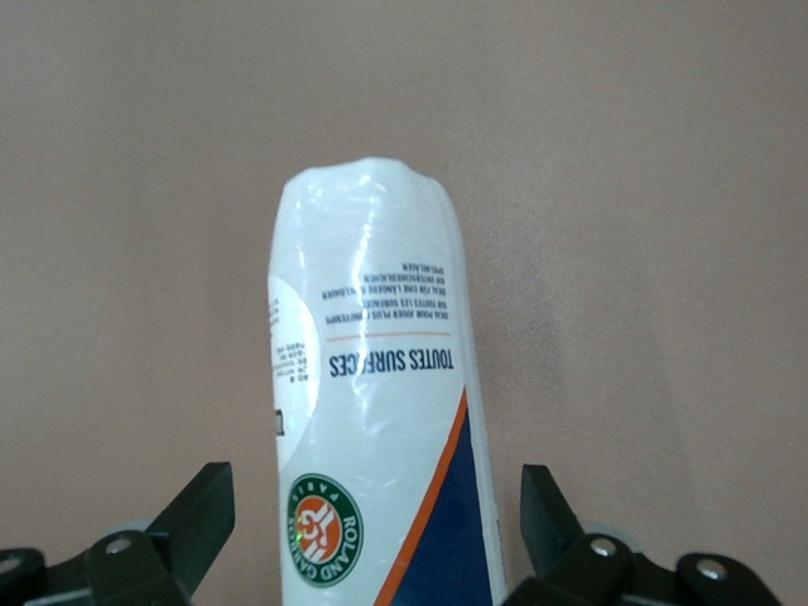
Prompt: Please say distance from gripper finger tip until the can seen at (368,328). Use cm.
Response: Around 6cm

